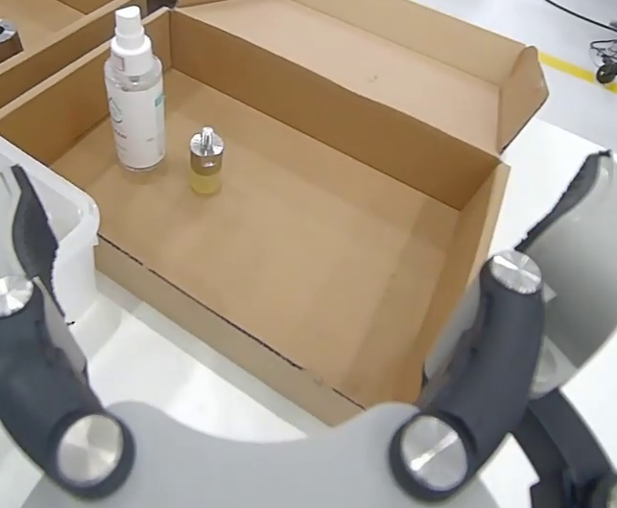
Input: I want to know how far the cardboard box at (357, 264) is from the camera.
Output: 359 mm
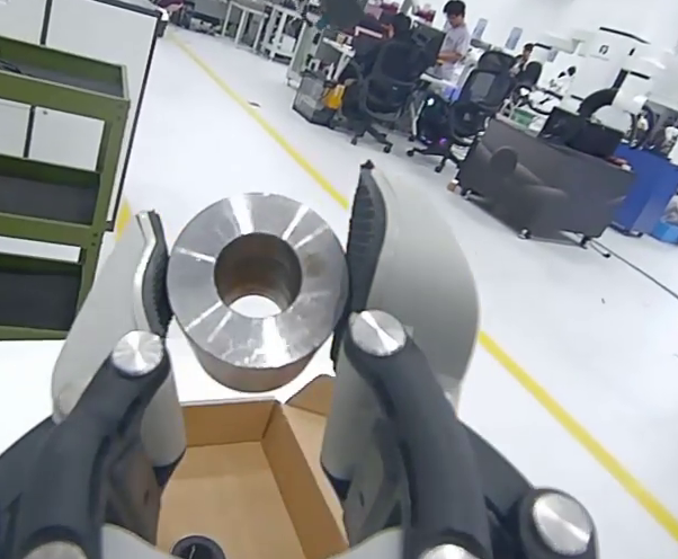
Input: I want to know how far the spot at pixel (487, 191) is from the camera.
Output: 3511 mm
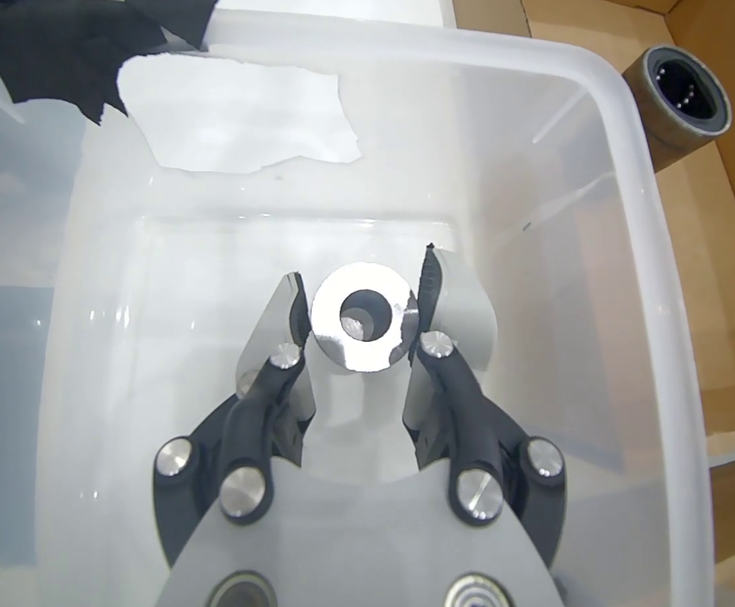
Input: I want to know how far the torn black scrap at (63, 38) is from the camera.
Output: 69 mm
